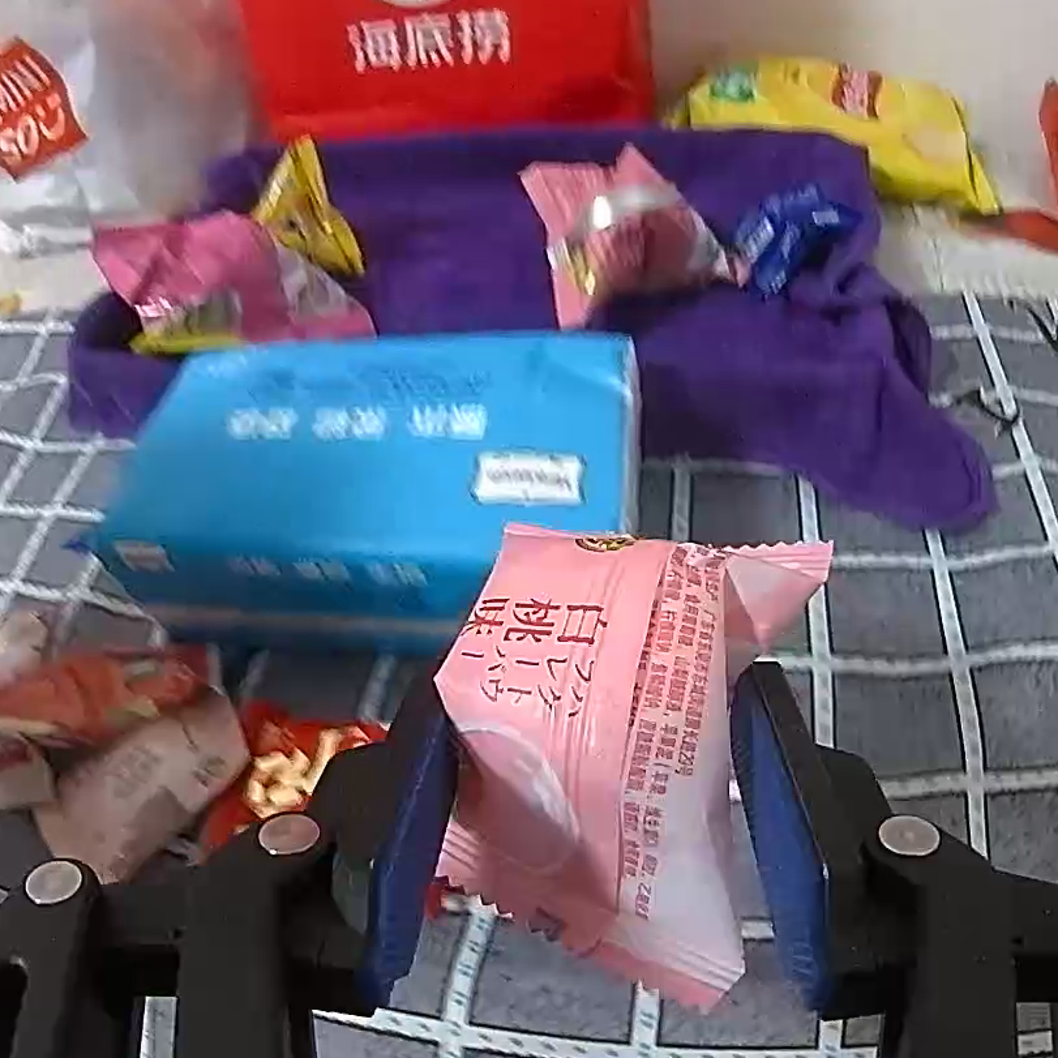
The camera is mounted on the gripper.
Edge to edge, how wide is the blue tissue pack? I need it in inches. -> About 3.7 in
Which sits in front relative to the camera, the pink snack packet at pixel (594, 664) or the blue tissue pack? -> The pink snack packet
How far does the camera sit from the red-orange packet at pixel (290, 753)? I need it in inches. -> About 7.3 in
